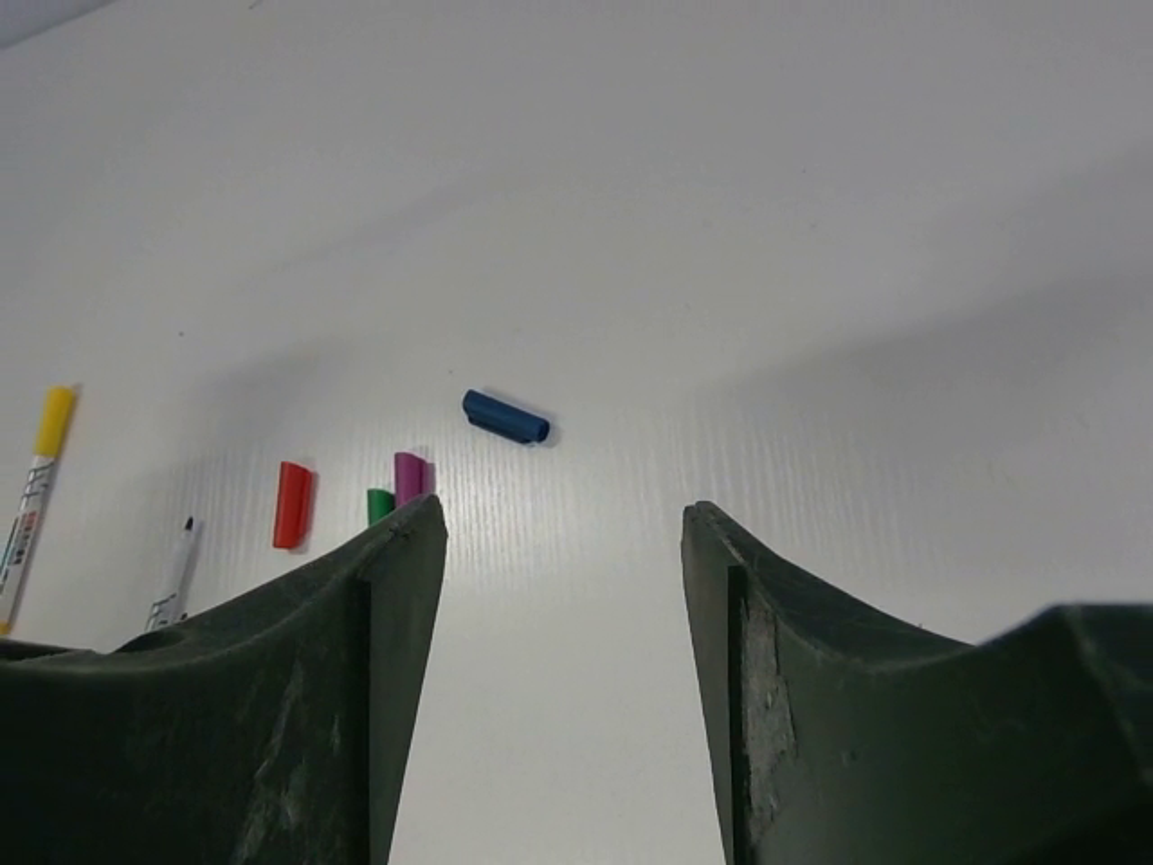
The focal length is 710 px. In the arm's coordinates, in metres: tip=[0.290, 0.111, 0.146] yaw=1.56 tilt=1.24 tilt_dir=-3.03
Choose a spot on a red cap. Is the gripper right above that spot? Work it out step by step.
Red cap: pixel (294, 500)
Where the gripper would land: (703, 584)
Offset right in the image ≈ -0.192 m
Offset up in the image ≈ 0.045 m
Image right, in the arm's axes = (cos(yaw), sin(yaw)) = (cos(1.56), sin(1.56)) = (0.011, 1.000)
Image up, in the arm's axes = (-sin(yaw), cos(yaw)) = (-1.000, 0.011)
Move = offset right × image right + offset up × image up = -0.192 × (0.011, 1.000) + 0.045 × (-1.000, 0.011) = (-0.047, -0.192) m
New position = tip + move = (0.290, 0.111) + (-0.047, -0.192) = (0.243, -0.081) m
Distance to move = √((-0.047)² + (-0.192)²) = 0.198 m
Lined up (within 0.02 m)? 0.198 ≥ 0.02, so no
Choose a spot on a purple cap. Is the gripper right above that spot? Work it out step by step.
Purple cap: pixel (409, 469)
Where the gripper would land: (703, 584)
Offset right in the image ≈ -0.130 m
Offset up in the image ≈ 0.055 m
Image right, in the arm's axes = (cos(yaw), sin(yaw)) = (cos(1.56), sin(1.56)) = (0.011, 1.000)
Image up, in the arm's axes = (-sin(yaw), cos(yaw)) = (-1.000, 0.011)
Move = offset right × image right + offset up × image up = -0.130 × (0.011, 1.000) + 0.055 × (-1.000, 0.011) = (-0.056, -0.129) m
New position = tip + move = (0.290, 0.111) + (-0.056, -0.129) = (0.234, -0.018) m
Distance to move = √((-0.056)² + (-0.129)²) = 0.141 m
Lined up (within 0.02 m)? 0.141 ≥ 0.02, so no
